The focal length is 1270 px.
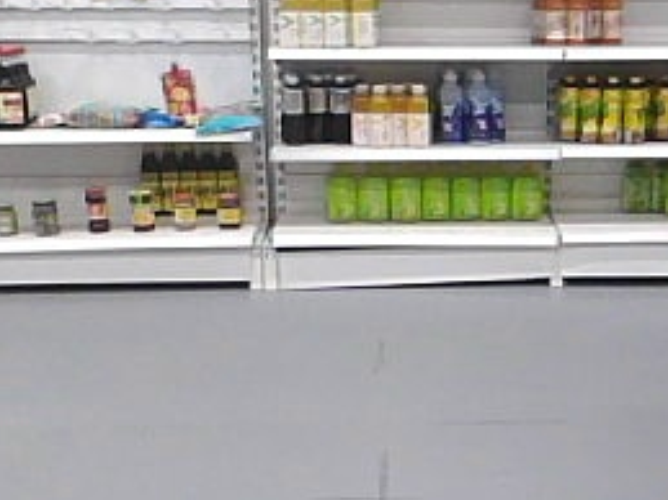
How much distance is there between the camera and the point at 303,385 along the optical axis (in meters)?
3.13

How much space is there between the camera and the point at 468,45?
162.28 inches

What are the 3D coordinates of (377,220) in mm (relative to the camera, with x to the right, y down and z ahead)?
(138, -95, 4122)

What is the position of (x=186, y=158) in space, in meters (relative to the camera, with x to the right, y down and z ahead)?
(-0.467, -0.290, 4.212)

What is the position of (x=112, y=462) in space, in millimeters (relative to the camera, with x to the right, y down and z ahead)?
(-459, 445, 2704)

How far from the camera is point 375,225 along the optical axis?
13.462ft

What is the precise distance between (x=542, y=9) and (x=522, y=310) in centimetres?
97.2

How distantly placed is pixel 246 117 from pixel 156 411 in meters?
1.38

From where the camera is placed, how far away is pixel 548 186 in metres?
4.16

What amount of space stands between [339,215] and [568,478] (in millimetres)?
1770

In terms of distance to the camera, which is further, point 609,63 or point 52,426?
point 609,63

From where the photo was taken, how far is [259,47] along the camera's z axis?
164.60 inches

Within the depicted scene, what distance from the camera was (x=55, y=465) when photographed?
270.2cm

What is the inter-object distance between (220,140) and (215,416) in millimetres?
1262

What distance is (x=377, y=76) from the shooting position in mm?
4136

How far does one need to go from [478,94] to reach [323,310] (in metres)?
0.84

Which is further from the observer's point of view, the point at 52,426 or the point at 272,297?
the point at 272,297

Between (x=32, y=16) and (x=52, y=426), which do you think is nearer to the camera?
(x=52, y=426)

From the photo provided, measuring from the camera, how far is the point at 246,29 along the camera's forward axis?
4.18 metres

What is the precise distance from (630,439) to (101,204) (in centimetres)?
200.1

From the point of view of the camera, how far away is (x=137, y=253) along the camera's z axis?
3982 millimetres
